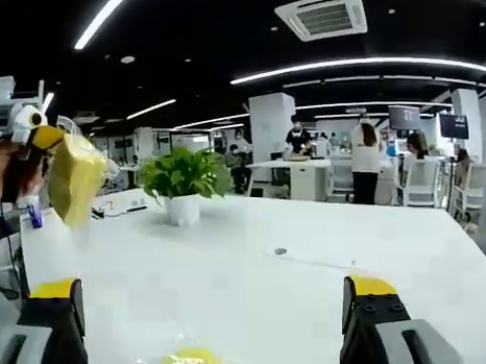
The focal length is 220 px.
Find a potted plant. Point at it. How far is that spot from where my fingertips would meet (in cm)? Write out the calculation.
Where the fingertips would meet: pixel (231, 274), depth: about 12.8 cm
Potted plant: pixel (183, 175), depth: about 81.7 cm
Forward = object depth - fingertip depth = 81.7 - 12.8 = 68.9 cm
Right of the fingertips: about -12.4 cm
Down from the fingertips: about -8.8 cm
Distance = sqrt(forward^2 + right^2 + down^2) = sqrt(68.9^2 + (-12.4)^2 + (-8.8)^2) = 70.6 cm
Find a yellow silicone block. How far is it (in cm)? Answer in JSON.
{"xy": [78, 167], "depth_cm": 18.6}
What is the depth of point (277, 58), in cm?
324.4
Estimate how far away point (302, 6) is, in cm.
148.9
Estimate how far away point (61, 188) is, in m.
0.196
